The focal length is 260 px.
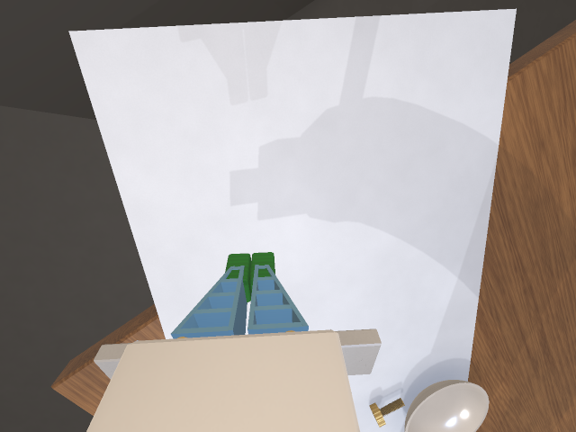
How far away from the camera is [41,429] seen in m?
1.007

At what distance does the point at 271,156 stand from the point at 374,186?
0.284ft

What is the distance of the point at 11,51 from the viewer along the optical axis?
28.3 centimetres

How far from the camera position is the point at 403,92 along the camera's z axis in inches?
7.45

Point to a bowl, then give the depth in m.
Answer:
[448, 408], 0.296 m

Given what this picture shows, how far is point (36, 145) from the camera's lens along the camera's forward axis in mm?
748

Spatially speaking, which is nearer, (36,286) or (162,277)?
(162,277)

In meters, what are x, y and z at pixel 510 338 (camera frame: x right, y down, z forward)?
(0.251, 0.138, 0.290)

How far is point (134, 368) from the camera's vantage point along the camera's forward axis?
0.228 feet

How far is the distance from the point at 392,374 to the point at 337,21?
32.0cm

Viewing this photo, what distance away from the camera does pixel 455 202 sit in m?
0.225

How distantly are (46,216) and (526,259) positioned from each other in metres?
1.135

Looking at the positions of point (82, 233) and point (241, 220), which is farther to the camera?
point (82, 233)

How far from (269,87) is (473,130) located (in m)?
0.168

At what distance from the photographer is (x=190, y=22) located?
45.6 cm

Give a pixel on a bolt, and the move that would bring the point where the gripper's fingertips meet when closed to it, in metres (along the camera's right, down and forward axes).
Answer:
[385,410], offset (0.120, 0.177, 0.134)

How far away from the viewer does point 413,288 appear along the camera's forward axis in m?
0.243

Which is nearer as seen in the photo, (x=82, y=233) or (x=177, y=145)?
(x=177, y=145)

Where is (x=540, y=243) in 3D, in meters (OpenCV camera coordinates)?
(0.252, 0.027, 0.257)
